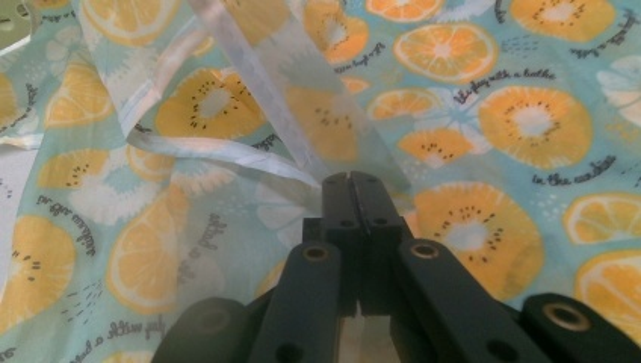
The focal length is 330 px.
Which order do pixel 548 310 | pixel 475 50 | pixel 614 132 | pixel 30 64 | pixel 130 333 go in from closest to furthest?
1. pixel 548 310
2. pixel 130 333
3. pixel 614 132
4. pixel 475 50
5. pixel 30 64

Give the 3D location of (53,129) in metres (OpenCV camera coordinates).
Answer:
(-0.144, -0.029, 0.176)

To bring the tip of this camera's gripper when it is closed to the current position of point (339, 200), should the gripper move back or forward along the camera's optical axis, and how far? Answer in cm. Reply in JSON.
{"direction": "back", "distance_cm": 2.0}

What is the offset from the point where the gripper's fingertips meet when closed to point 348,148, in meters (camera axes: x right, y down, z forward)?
(0.003, -0.022, 0.020)

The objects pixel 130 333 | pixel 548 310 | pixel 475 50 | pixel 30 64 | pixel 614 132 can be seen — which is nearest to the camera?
pixel 548 310

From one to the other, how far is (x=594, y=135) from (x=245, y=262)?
15.1 centimetres

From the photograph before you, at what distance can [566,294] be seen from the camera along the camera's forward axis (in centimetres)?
10.8

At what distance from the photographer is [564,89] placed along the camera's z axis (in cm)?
15.2

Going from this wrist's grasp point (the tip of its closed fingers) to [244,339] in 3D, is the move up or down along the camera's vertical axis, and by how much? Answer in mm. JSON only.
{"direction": "down", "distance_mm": 18}

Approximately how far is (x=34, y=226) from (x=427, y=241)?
0.551 feet

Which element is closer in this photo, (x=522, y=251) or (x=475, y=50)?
(x=522, y=251)

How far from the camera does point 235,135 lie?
0.522ft

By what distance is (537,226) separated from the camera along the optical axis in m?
0.121

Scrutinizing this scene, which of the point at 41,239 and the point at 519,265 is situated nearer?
the point at 519,265

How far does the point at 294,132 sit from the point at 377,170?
36 mm

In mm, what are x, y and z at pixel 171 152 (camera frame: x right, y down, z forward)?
(-66, -14, 146)

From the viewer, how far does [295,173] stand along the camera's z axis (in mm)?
126

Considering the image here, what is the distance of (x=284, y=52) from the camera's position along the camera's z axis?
0.138 metres

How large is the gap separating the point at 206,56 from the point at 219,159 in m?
0.073

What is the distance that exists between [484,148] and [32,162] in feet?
0.744

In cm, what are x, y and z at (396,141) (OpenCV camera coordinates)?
(3.5, -1.8, 14.8)

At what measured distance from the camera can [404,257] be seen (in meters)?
0.070

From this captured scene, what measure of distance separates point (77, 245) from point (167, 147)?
0.055 meters

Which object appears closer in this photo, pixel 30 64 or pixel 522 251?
pixel 522 251

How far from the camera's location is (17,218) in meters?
0.149

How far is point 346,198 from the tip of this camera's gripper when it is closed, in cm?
2.0

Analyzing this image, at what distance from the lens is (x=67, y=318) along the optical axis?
12.2 cm
